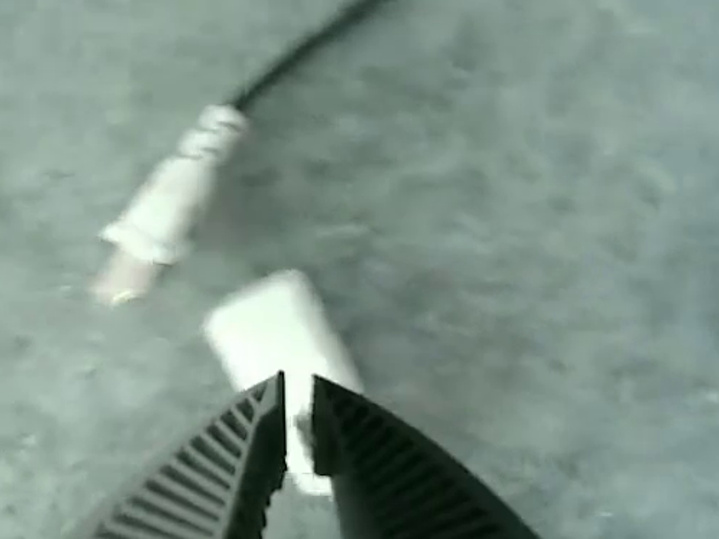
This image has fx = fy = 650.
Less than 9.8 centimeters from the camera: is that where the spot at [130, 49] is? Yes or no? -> no
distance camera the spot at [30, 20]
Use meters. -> 0.165 meters
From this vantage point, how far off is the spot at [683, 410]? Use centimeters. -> 16.6 centimeters
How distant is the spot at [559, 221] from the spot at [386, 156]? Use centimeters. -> 4.6 centimeters
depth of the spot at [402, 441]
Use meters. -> 0.106 meters
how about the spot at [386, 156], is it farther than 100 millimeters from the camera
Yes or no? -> yes
